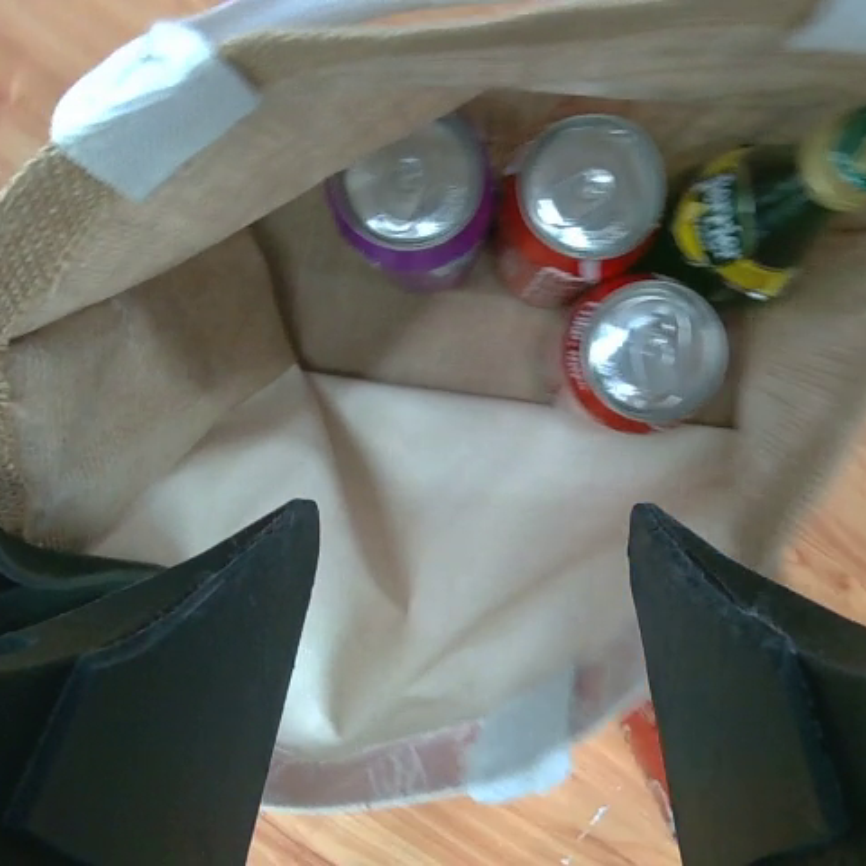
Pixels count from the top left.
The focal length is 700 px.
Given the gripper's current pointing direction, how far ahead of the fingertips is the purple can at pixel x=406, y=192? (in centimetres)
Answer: 15.2 centimetres
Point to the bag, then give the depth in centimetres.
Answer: x=147, y=361, 23.4 centimetres
